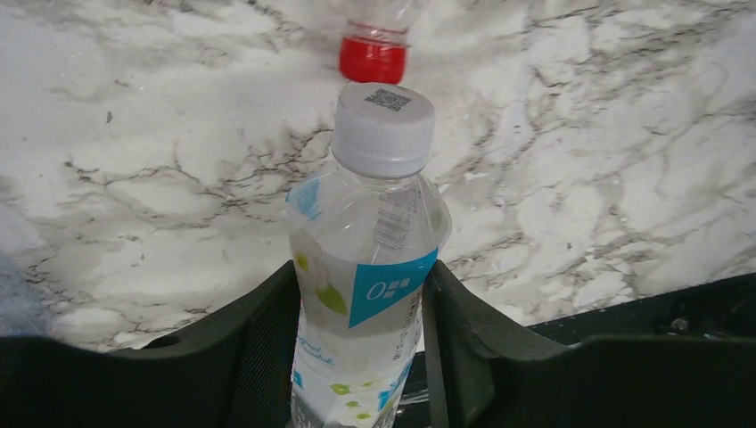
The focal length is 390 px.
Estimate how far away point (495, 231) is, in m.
0.306
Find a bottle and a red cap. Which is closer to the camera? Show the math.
Bottle: at (365, 209), depth: about 11.7 cm
Red cap: at (371, 60), depth: about 17.3 cm
Compare the depths: 11.7 < 17.3
Answer: bottle
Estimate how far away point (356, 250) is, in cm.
11.6
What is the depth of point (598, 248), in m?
0.348
